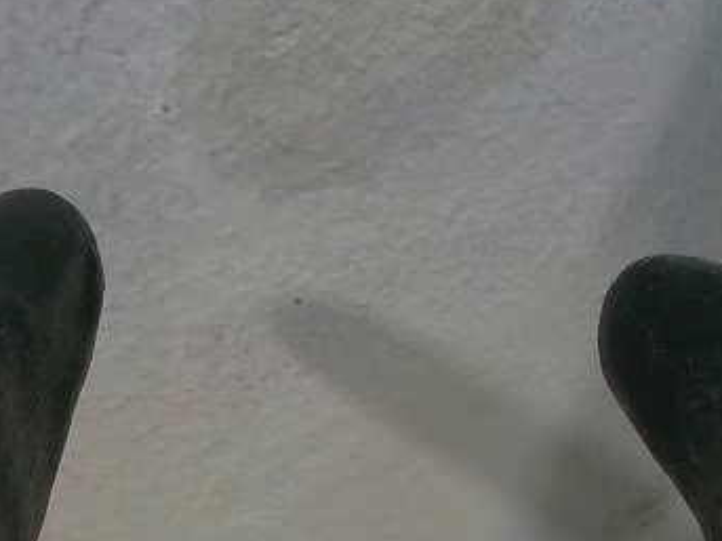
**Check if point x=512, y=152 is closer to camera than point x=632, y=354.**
no

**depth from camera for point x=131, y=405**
6.2 inches

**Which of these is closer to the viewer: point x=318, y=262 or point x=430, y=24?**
point x=430, y=24

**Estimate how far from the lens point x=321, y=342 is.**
6.6 inches

